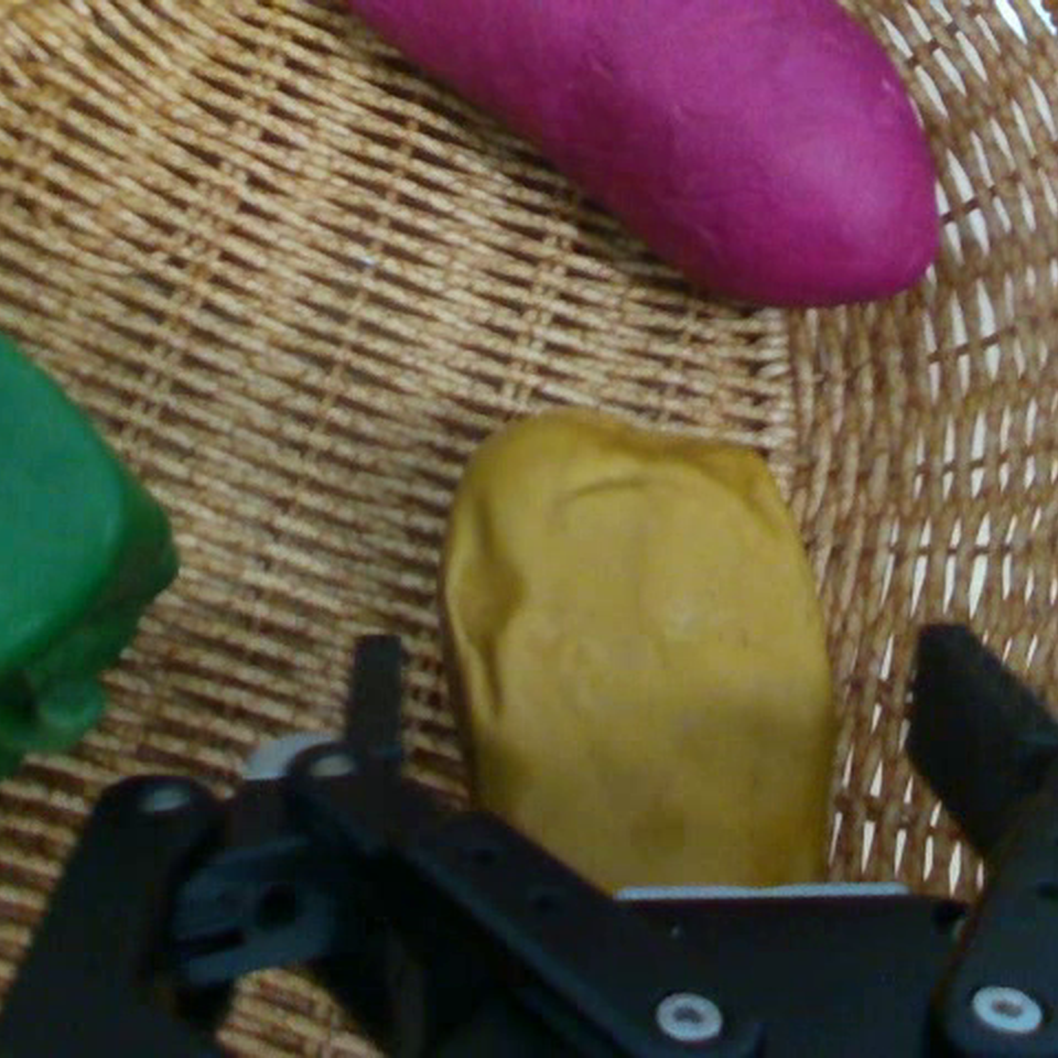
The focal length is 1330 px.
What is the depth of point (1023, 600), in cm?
21.2
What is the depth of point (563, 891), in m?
0.109
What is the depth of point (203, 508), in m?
0.229
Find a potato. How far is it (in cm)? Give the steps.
Location: (629, 607)
Edge pixels: (451, 655), (824, 644)
Apparent size = √((824 - 451)² + (655 - 644)²) = 373 px
True size ≈ 5.1 cm
Depth = focal length × true size / apparent size = 1330 × 5.1 / 373 = 18.2 cm
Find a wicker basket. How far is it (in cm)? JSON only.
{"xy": [300, 276], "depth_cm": 24.2}
